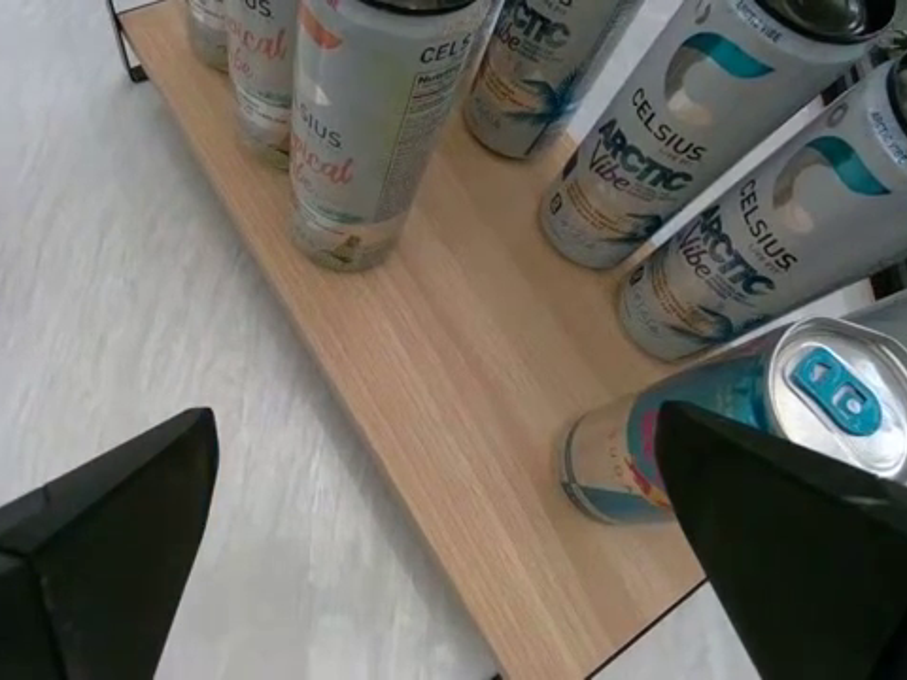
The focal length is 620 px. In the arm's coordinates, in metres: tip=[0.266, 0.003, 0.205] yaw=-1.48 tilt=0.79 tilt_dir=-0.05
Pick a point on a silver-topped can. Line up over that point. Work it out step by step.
Silver-topped can: pixel (834, 408)
Where the gripper would land: (339, 547)
Gap right in the image ≈ 0.118 m
Gap up in the image ≈ 0.021 m
Image right, in the arm's axes = (cos(yaw), sin(yaw)) = (cos(-1.48), sin(-1.48)) = (0.091, -0.996)
Image up, in the arm's axes = (-sin(yaw), cos(yaw)) = (0.996, 0.091)
Move = gap right × image right + gap up × image up = 0.118 × (0.091, -0.996) + 0.021 × (0.996, 0.091) = (0.032, -0.116) m
New position = tip + move = (0.266, 0.003) + (0.032, -0.116) = (0.298, -0.113) m
Length of the move = √(0.032² + (-0.116)²) = 0.120 m
Lined up before the move (within 0.02 m)? 0.120 ≥ 0.02, so no
